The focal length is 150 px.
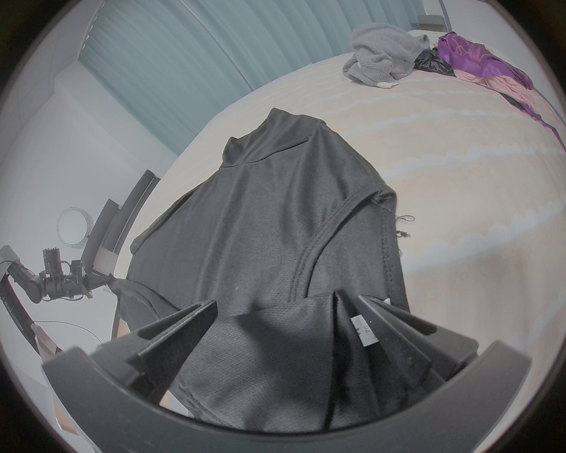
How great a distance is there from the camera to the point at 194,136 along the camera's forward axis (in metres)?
1.723

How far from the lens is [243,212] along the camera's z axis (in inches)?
6.49

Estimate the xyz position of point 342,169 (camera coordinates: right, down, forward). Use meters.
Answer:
(0.053, -0.049, 0.124)

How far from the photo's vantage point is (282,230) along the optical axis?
5.07 inches

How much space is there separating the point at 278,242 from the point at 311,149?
0.112 metres

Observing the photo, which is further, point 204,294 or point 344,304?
point 204,294

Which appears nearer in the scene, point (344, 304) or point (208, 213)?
point (344, 304)

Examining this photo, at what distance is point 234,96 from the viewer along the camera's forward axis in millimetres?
1211

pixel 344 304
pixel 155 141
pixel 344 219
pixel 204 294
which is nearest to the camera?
pixel 344 304

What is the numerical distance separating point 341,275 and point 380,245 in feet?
0.103

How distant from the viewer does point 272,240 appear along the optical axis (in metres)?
0.129

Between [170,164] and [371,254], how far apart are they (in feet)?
8.959

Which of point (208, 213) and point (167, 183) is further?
point (167, 183)

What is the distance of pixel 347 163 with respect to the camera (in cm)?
12.4

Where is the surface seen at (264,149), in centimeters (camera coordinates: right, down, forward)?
(-2.6, -11.3, 21.0)

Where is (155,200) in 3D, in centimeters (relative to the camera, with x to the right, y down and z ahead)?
(-53.4, -11.1, 52.3)

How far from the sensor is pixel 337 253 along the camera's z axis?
99mm

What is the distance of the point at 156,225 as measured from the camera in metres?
0.308

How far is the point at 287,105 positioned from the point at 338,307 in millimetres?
403

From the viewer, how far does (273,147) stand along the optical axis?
0.200m

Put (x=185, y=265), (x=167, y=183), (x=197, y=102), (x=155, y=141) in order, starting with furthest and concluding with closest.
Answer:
(x=155, y=141) > (x=197, y=102) > (x=167, y=183) > (x=185, y=265)

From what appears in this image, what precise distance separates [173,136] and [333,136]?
257.7 centimetres

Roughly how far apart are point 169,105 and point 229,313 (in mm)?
2363
